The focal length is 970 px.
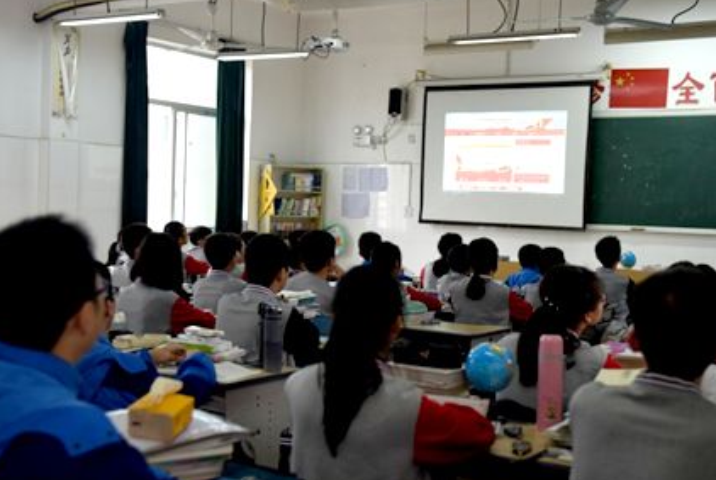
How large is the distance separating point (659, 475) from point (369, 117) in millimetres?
9885

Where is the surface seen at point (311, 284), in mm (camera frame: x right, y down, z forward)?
(-271, 256, 5643)

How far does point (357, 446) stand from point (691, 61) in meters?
8.32

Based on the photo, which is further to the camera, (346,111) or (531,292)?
(346,111)

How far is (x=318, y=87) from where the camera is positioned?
12.0 meters

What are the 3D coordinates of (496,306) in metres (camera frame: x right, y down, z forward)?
(0.86, 0.41, 6.07)

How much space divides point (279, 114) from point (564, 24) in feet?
11.7

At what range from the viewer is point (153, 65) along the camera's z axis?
10638 millimetres

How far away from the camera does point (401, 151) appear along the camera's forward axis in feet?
37.4

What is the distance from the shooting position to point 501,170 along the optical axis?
35.0 ft

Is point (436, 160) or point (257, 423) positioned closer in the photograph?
point (257, 423)

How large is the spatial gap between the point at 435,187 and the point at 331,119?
1678 millimetres

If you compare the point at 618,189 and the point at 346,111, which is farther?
the point at 346,111

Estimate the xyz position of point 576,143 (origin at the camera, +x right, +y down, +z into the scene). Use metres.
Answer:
(2.26, -1.00, 10.12)

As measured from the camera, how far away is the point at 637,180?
988 cm

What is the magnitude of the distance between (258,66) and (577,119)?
381cm

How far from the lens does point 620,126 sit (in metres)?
9.96

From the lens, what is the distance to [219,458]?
6.59 ft

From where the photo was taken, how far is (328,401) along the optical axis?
2.35 m

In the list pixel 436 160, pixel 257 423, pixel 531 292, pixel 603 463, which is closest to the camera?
pixel 603 463

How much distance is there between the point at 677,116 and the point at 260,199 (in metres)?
4.79

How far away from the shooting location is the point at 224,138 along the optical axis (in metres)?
11.0

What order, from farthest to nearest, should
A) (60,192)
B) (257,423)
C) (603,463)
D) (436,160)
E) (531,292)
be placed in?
(436,160) → (60,192) → (531,292) → (257,423) → (603,463)
